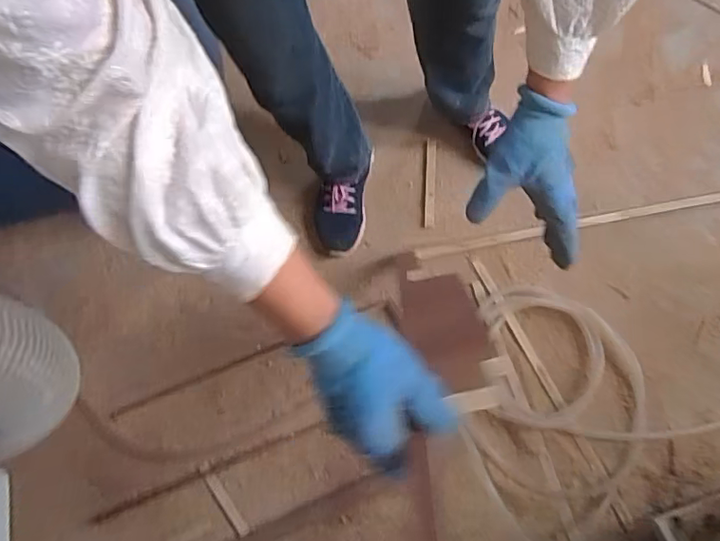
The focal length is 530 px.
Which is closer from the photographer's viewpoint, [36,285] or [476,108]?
[476,108]

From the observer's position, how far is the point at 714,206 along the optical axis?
3.304 ft

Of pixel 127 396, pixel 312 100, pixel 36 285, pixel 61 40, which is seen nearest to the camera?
pixel 61 40

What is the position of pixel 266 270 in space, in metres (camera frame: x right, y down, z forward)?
(-0.062, -0.002, 0.382)

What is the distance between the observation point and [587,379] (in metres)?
0.961

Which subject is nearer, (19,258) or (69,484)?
(69,484)

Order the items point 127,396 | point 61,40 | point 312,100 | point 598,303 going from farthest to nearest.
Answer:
point 127,396 > point 598,303 > point 312,100 > point 61,40

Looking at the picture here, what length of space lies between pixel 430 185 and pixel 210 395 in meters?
0.590

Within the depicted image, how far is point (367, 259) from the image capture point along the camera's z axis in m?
1.095

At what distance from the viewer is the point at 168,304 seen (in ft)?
3.747

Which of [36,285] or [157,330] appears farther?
[36,285]

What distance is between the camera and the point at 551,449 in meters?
0.962

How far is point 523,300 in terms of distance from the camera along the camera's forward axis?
101.9 centimetres

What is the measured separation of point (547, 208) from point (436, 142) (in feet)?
2.234

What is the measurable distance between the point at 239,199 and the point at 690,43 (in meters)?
1.257

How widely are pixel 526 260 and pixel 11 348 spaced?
0.844 m

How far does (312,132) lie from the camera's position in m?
0.858

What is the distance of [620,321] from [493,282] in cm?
25.5

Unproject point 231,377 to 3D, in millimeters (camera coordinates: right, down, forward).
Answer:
(-235, 196, 1085)

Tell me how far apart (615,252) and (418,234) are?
40.1 centimetres

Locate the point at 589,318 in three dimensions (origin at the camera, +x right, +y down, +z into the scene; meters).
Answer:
(0.443, 0.092, 0.988)

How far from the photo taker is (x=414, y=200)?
111.7 cm

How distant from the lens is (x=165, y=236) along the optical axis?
0.358 m
